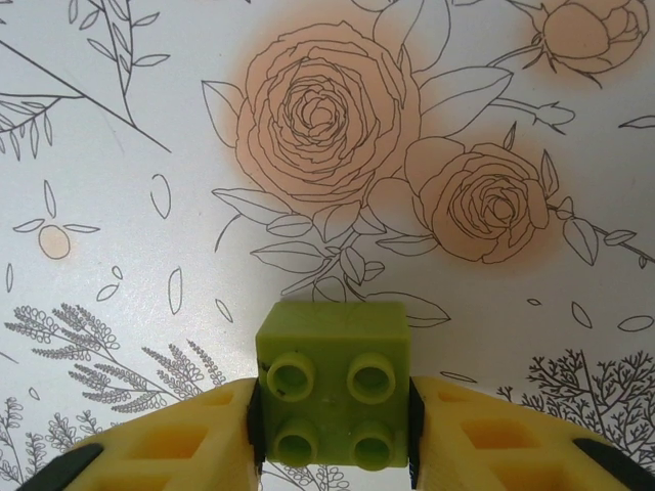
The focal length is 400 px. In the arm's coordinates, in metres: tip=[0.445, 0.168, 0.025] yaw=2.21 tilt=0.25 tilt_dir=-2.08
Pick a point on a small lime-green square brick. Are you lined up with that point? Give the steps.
Small lime-green square brick: at (333, 360)
Going straight down, the gripper lands at: (335, 397)
Offset right in the picture: about 0.000 m
Offset up in the picture: about 0.014 m
Picture right, in the arm's axes = (cos(yaw), sin(yaw)) = (cos(2.21), sin(2.21)) = (-0.597, 0.803)
Picture up, in the arm's axes = (-sin(yaw), cos(yaw)) = (-0.803, -0.597)
Move = offset right * picture right + offset up * picture up = 0.000 * (-0.597, 0.803) + 0.014 * (-0.803, -0.597) = (-0.011, -0.008) m
Target = tip + move = (0.445, 0.168) + (-0.011, -0.008) = (0.434, 0.160) m
Distance to move = sqrt((-0.011)^2 + (-0.008)^2) = 0.014 m
Lined up (within 0.02 m)? 0.014 < 0.02, so yes
